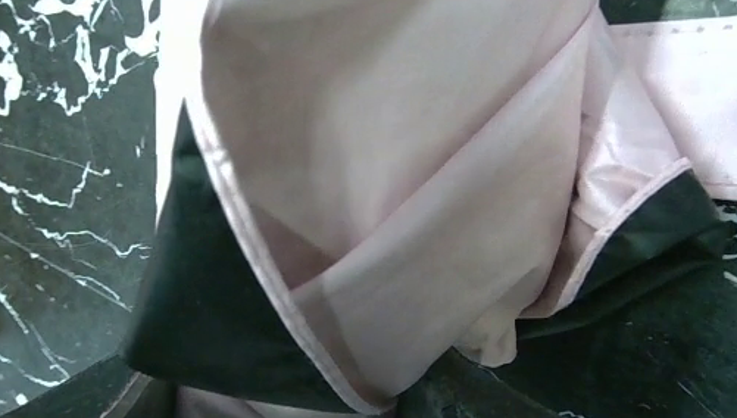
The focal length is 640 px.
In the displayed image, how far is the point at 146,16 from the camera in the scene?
0.597ft

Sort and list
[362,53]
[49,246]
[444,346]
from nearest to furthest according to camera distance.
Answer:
[362,53] → [444,346] → [49,246]

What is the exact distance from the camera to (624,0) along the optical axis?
12.1 centimetres

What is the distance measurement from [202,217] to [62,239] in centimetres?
16.8

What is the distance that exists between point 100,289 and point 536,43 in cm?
17.3

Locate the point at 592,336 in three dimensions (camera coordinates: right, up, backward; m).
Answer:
(0.045, -0.026, -0.132)

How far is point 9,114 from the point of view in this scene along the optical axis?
22.5 centimetres

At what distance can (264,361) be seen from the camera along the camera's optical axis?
0.09 meters

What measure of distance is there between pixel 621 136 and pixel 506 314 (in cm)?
3.5

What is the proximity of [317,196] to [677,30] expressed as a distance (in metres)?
0.08

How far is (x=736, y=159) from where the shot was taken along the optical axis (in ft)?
0.38

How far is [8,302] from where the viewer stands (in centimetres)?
24.5

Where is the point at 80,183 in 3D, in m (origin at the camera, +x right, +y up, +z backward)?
(-0.099, 0.009, -0.209)

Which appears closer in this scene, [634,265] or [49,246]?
[634,265]

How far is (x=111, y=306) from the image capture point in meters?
0.21

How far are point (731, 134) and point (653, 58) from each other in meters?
0.02

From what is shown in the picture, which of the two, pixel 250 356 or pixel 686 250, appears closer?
pixel 250 356

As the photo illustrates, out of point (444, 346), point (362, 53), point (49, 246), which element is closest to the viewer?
point (362, 53)

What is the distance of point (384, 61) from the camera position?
0.08 m

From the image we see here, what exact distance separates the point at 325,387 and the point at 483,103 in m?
0.05

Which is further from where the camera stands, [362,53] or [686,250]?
[686,250]

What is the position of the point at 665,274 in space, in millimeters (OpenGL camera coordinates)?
(54, -12, -121)

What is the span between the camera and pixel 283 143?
7.9 cm
